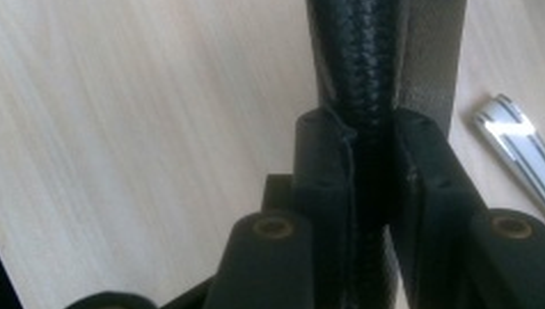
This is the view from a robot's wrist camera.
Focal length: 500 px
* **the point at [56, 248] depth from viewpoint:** 258 mm
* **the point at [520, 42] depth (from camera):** 233 mm
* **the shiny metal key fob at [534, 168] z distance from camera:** 235 mm
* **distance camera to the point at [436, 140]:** 88 mm
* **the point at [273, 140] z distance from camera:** 247 mm
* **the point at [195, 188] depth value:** 252 mm
